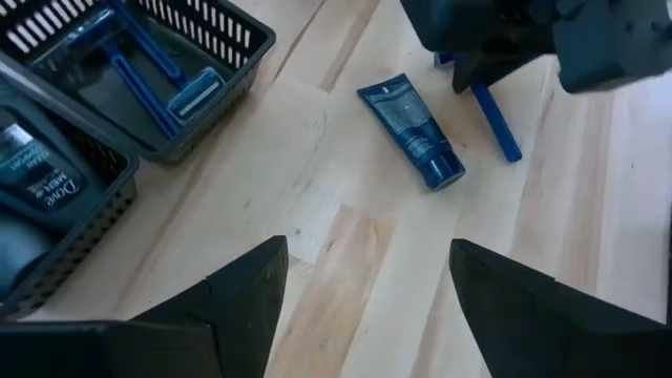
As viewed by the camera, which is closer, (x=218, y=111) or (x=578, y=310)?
(x=578, y=310)

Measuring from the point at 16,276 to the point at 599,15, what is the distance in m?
0.32

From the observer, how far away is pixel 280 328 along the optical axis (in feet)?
0.71

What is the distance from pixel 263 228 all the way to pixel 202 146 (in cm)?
7.4

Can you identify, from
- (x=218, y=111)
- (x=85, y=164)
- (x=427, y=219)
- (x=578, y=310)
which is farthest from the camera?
(x=427, y=219)

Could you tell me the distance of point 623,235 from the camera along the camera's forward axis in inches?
11.28

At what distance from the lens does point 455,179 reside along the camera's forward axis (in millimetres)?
256

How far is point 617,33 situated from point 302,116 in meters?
0.20

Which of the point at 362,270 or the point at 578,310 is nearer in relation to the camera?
the point at 578,310

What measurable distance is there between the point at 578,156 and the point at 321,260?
0.25 meters

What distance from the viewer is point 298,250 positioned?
9.16 inches

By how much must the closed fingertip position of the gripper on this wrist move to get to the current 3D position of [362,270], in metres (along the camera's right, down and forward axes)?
(0.006, 0.035, 0.127)

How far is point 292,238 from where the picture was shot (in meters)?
0.23

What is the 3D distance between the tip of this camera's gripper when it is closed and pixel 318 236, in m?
0.13

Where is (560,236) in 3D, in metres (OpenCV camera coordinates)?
(0.180, 0.036, 0.274)

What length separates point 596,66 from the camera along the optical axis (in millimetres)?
181

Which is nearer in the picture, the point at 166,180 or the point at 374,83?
the point at 166,180

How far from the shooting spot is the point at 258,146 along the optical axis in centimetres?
24.9

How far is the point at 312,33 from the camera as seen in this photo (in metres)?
0.29

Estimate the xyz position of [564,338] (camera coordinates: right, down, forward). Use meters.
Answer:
(0.041, 0.026, 0.061)

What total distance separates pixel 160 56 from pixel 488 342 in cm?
26.8

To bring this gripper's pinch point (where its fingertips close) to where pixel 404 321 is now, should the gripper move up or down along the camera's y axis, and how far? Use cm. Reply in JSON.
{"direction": "down", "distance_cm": 6.9}

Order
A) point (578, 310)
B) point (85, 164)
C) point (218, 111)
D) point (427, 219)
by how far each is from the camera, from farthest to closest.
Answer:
point (427, 219)
point (218, 111)
point (85, 164)
point (578, 310)

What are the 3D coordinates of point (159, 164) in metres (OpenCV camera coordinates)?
(-0.123, -0.019, 0.232)

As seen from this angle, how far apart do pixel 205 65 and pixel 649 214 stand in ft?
1.30

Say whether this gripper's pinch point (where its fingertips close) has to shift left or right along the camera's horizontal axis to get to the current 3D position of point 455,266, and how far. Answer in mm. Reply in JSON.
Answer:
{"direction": "right", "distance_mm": 25}

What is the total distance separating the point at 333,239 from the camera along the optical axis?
239mm
